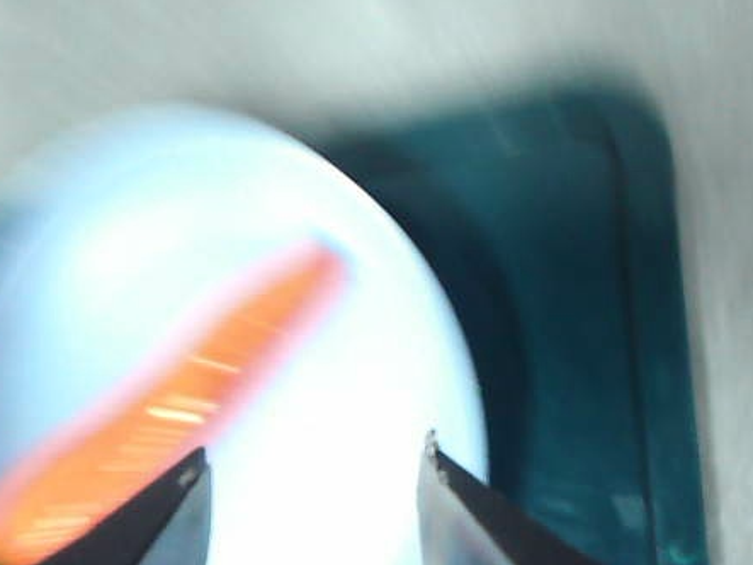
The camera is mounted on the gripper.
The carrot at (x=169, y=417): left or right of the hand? left
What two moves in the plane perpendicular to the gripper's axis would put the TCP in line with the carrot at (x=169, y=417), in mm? left by 45 millimetres and down by 39 millimetres
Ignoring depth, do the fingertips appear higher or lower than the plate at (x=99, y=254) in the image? lower
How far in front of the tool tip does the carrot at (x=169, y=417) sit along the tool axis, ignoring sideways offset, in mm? 101 millimetres
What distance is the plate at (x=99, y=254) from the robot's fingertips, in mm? 170 millimetres
